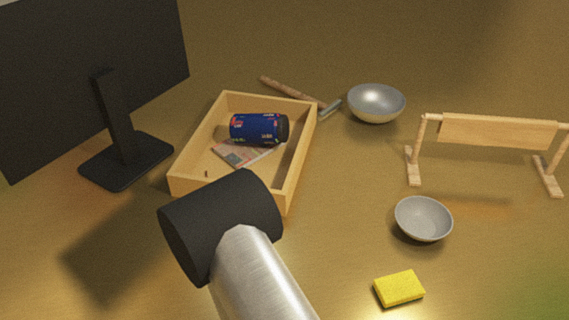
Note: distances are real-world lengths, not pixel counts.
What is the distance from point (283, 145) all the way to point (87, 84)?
52.9cm

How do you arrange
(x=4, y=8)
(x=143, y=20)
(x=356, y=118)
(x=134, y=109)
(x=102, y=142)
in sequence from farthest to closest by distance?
(x=356, y=118)
(x=102, y=142)
(x=134, y=109)
(x=143, y=20)
(x=4, y=8)

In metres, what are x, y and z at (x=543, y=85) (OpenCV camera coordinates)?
(0.939, -0.271, 1.471)

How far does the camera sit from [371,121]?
1257 mm

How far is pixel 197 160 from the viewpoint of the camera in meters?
1.16

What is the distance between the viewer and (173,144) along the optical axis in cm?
122.6

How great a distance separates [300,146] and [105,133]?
60.6 cm

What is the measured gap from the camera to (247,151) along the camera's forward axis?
46.07 inches

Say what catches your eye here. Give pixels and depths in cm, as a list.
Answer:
- sponge [398,289]: 83.3 cm
- bowl [376,102]: 136.9 cm
- jar [259,128]: 111.7 cm

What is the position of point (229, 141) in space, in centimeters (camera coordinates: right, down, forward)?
(-15.9, -5.3, 120.5)

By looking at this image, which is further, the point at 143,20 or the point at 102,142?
the point at 102,142

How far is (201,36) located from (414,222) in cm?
122.3

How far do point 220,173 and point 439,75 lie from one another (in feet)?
3.00

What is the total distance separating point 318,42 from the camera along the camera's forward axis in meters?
1.73

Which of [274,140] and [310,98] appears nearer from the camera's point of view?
[274,140]

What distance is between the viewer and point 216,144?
119.5 centimetres

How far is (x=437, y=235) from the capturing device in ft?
3.12

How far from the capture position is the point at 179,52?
118.5cm
